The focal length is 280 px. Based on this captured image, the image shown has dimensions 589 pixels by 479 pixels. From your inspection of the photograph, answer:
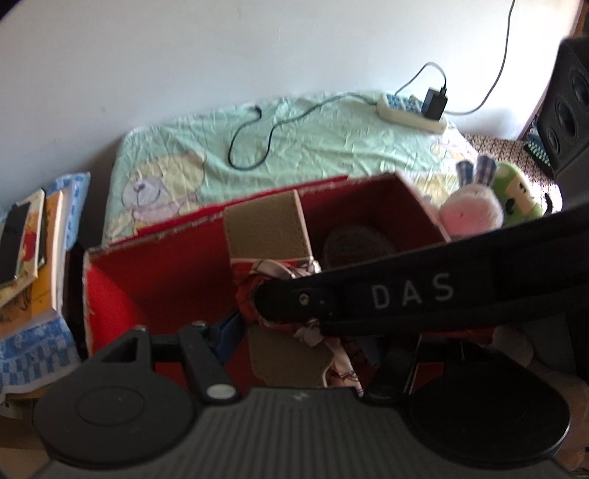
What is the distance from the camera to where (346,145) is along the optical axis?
47.7 cm

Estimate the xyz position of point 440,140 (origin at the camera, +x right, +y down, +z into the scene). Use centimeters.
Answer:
(30.8, -23.6, 53.7)

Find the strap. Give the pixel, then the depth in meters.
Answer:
(275, 269), 0.122 meters

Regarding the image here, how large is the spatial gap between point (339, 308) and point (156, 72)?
0.555m

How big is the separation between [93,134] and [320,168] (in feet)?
1.589

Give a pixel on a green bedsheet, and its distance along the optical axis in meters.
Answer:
(313, 147), 0.463 meters

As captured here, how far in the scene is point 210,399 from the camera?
2.23 inches

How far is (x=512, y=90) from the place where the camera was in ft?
2.371

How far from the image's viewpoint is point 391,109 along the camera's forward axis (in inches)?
20.76

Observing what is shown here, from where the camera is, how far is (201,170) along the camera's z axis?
1.345 ft

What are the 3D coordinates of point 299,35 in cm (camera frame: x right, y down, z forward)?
(-1.0, -42.4, 43.9)

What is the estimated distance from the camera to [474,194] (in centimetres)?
26.8

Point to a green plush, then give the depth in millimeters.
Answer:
(515, 192), 268 millimeters

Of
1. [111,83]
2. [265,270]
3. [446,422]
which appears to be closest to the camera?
[446,422]

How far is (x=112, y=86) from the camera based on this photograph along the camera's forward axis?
1.212 ft

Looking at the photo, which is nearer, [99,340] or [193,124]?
[99,340]

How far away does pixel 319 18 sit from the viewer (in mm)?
415

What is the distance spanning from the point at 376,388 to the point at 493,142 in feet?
3.792

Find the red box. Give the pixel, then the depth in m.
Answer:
(166,280), 0.238 m

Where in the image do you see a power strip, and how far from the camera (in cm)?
(412, 111), 53.5 cm

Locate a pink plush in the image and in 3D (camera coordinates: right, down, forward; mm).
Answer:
(468,214), at (184, -35, 268)

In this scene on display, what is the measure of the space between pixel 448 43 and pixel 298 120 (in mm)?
508

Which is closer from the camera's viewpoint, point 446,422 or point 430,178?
point 446,422
